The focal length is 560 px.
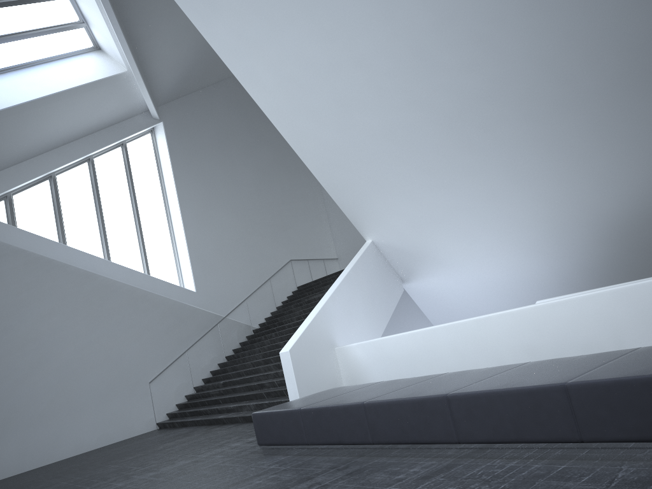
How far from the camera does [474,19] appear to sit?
325 inches

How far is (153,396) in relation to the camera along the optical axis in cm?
1565

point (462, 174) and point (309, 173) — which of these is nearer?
point (462, 174)

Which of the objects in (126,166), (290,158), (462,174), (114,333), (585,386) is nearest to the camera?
(585,386)

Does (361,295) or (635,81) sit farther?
(361,295)

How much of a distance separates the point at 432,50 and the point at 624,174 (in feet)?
12.8

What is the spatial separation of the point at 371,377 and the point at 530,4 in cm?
722

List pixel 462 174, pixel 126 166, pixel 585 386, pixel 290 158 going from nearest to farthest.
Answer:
pixel 585 386, pixel 462 174, pixel 126 166, pixel 290 158

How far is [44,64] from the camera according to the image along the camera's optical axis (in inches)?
561

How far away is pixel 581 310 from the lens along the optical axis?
7.93 metres

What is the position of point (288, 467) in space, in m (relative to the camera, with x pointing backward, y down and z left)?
(-6.40, 2.52, 0.42)

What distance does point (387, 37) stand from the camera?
9281mm

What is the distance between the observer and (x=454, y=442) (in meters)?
5.03

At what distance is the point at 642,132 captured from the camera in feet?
28.4

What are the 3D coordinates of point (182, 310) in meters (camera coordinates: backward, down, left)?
(-17.32, 2.02, 4.40)

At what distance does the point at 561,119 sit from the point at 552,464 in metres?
6.49

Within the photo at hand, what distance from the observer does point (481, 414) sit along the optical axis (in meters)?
4.79

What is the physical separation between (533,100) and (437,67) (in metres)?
1.63

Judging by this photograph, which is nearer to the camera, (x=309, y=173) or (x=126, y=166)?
(x=126, y=166)

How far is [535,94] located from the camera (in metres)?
8.95

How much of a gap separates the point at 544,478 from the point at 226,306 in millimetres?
15672

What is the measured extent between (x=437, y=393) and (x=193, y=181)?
15447 millimetres

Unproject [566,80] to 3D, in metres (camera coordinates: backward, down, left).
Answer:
(-8.46, -2.46, -3.61)
